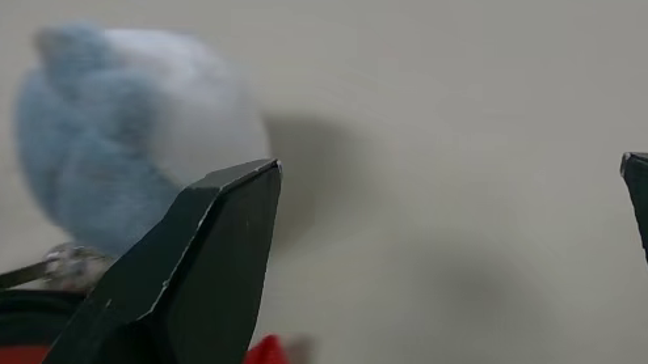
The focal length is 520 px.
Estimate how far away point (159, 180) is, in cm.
13.6
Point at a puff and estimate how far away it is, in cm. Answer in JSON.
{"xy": [122, 134], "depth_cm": 12.6}
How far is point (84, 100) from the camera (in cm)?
12.5
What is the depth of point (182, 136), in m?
0.138
